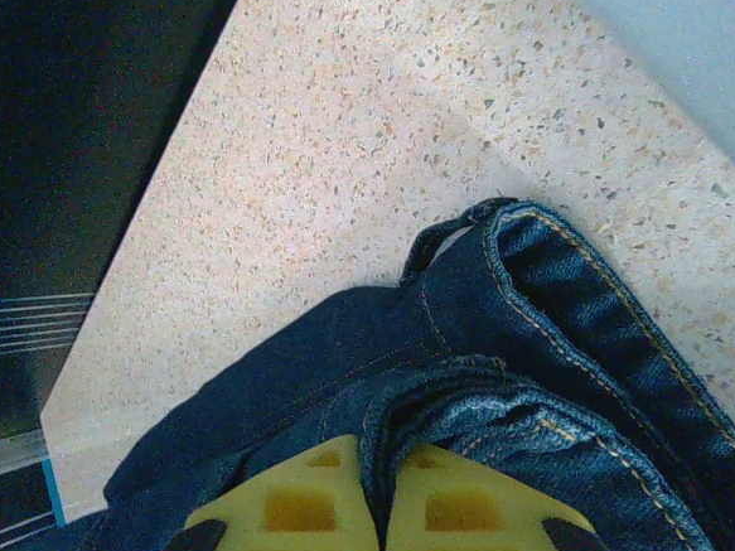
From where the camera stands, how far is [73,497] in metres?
0.617

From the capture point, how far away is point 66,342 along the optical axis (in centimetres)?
54.3

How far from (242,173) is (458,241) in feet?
0.536

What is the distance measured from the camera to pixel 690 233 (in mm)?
134

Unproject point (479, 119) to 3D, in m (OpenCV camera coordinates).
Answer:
(0.040, -0.056, 0.176)

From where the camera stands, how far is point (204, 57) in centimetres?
30.8

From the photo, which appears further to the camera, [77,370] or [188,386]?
[77,370]

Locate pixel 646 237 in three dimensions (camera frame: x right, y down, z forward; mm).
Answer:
(81, -11, 142)

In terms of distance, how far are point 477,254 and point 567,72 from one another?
64mm

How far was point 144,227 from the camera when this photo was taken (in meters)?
0.387

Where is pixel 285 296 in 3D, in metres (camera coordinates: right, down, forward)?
(-0.044, 0.012, 0.266)

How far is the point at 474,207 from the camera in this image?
179 millimetres

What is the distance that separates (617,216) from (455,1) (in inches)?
3.85

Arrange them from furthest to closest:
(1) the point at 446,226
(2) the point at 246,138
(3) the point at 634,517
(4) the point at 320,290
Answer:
1. (2) the point at 246,138
2. (4) the point at 320,290
3. (1) the point at 446,226
4. (3) the point at 634,517

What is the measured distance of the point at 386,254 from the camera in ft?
0.700

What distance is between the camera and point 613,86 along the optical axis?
0.474 feet

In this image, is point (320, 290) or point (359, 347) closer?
point (359, 347)

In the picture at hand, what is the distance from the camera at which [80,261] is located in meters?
0.430

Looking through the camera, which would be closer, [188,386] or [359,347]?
[359,347]

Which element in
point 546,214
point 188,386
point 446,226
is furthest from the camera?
point 188,386

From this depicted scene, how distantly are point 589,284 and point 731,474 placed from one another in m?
0.061

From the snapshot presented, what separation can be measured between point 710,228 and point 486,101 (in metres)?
0.083

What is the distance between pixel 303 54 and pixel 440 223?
115 mm
